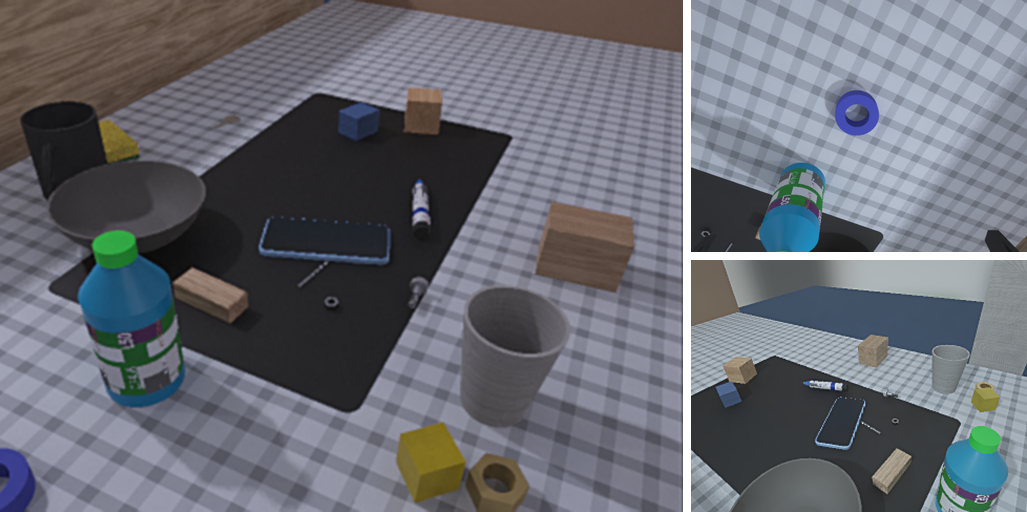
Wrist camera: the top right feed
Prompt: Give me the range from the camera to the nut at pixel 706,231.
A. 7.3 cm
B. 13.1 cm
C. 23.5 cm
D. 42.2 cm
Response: D. 42.2 cm

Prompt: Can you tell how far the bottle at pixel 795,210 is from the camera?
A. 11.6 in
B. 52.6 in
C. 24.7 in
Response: A. 11.6 in

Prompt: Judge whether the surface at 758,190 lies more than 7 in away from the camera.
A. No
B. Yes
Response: B. Yes

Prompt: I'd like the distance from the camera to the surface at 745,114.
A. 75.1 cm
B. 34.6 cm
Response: B. 34.6 cm

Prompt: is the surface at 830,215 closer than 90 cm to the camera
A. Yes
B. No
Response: A. Yes

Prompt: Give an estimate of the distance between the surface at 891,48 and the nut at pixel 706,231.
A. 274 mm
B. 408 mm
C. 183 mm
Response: B. 408 mm

